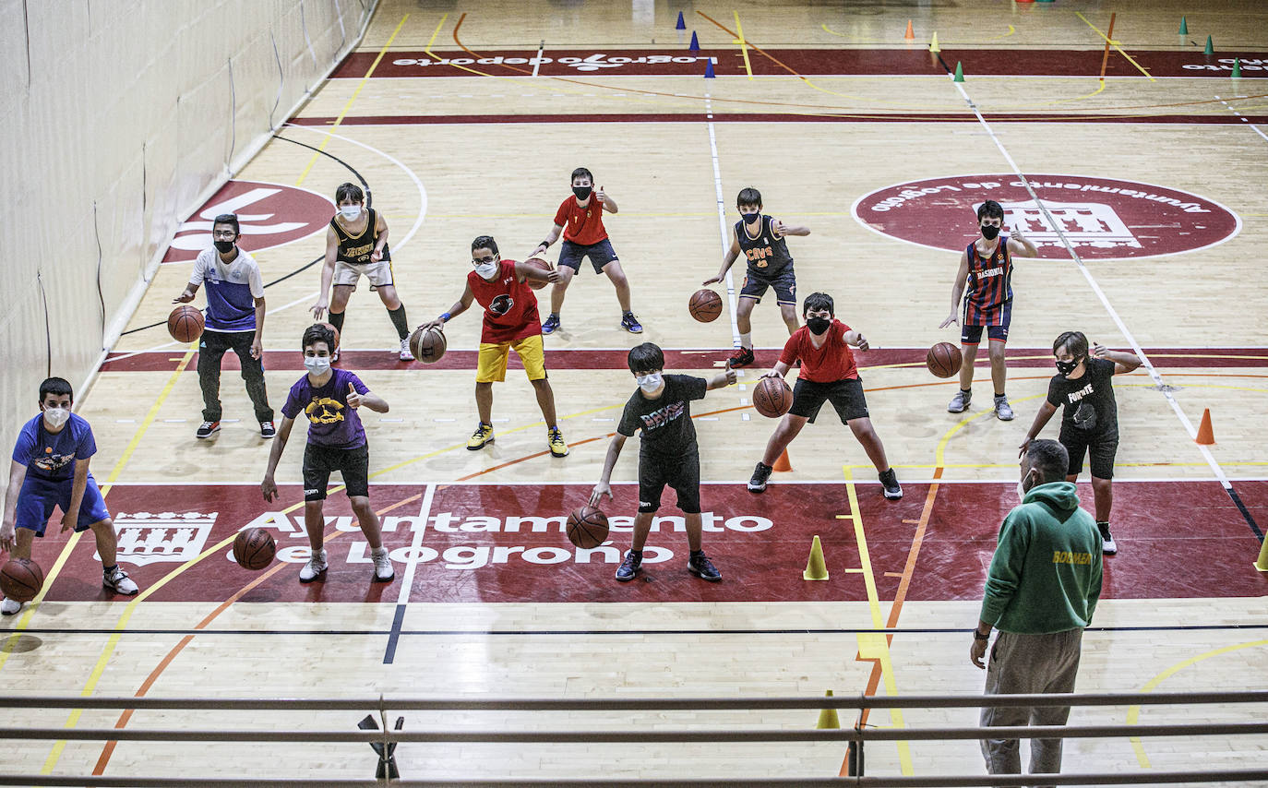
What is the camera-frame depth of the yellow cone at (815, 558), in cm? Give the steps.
Edges: (815, 534), (815, 580)
Real size parallel to the image plane ≈ 35.1 cm
Size in the image = 580 − 534 = 46 px
Focal length ≈ 1260 px
Depth = focal length × real size ÷ size in the image = 1260 × 35.1 ÷ 46 = 961.4 cm
